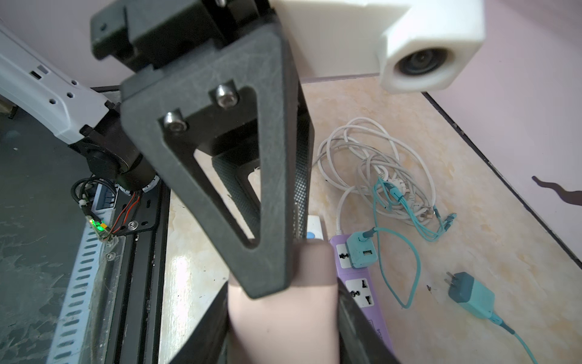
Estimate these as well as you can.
[INFO] depth at the teal adapter at pixel (360, 250): 28.3 centimetres
[INFO] depth at the loose teal plug at pixel (469, 294): 30.5 centimetres
[INFO] depth at the purple power strip at pixel (359, 283): 30.1 centimetres
[INFO] depth at the point at (225, 235): 7.0 centimetres
[INFO] depth at the point at (168, 157): 7.2 centimetres
[INFO] depth at the point at (411, 328): 30.1 centimetres
[INFO] front-most of the point at (136, 349), the point at (339, 152): the point at (136, 349)
